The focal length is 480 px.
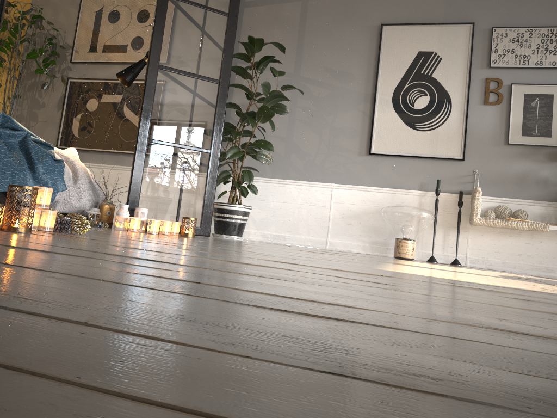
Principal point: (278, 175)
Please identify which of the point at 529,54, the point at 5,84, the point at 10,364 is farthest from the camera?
the point at 5,84

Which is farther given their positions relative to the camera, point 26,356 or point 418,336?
point 418,336

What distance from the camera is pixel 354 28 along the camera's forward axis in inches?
180

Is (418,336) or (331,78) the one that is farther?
(331,78)

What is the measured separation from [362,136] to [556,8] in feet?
6.38

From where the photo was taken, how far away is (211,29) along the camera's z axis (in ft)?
12.3

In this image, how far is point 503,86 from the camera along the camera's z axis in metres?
4.13

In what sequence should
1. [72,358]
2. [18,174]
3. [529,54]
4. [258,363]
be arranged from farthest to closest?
1. [529,54]
2. [18,174]
3. [258,363]
4. [72,358]

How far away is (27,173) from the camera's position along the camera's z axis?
2998 millimetres

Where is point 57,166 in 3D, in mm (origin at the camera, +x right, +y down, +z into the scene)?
(-1491, -66, 3252)

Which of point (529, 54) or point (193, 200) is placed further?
point (529, 54)

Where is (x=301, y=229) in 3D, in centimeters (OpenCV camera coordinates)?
(21, 50, 445)

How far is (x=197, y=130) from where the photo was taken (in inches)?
145

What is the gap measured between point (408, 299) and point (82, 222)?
63.0 inches

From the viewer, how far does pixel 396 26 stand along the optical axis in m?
4.44

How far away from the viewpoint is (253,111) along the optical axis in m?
4.08

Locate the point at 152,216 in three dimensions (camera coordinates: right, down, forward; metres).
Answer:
(-0.92, 0.29, 3.48)

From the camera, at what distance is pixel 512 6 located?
13.8 ft

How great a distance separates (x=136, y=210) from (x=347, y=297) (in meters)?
2.50

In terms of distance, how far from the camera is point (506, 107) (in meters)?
4.10

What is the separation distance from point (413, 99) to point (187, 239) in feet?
7.90

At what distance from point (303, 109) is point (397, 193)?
46.9 inches

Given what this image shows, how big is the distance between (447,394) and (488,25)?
442 cm
